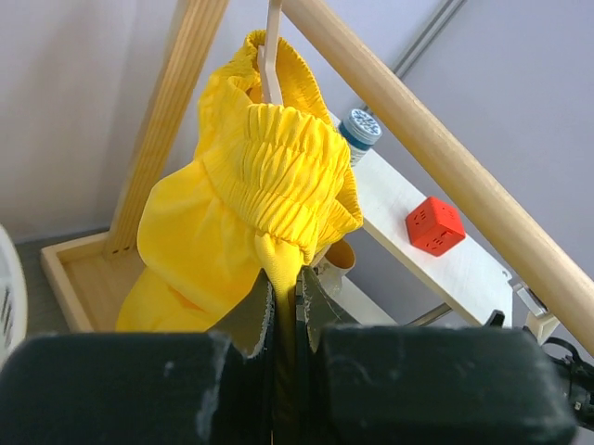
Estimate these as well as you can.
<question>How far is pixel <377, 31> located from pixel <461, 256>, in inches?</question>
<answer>around 17.6 in</answer>
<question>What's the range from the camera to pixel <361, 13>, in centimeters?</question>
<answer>around 62.3 cm</answer>
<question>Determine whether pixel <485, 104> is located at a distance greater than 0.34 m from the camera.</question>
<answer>yes</answer>
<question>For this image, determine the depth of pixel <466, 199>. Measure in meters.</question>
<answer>around 0.232 m</answer>
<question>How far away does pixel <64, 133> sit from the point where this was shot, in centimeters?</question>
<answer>around 49.6 cm</answer>
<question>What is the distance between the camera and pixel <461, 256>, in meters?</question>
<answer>around 0.623 m</answer>
